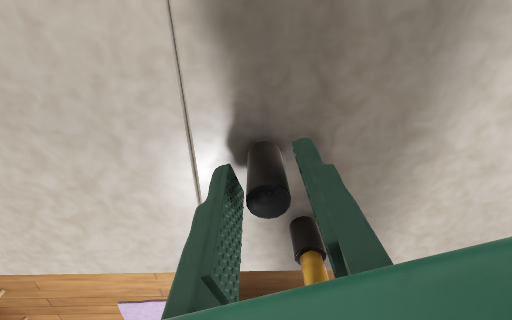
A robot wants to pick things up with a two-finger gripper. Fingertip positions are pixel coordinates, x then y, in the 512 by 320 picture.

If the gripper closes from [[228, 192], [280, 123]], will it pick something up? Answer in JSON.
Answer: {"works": true}

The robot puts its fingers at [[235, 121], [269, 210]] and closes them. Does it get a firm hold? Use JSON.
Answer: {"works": true}

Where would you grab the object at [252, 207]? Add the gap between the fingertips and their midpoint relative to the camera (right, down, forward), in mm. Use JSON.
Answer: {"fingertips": [[227, 171], [303, 164]], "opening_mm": 43, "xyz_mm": [5, 4, 134]}

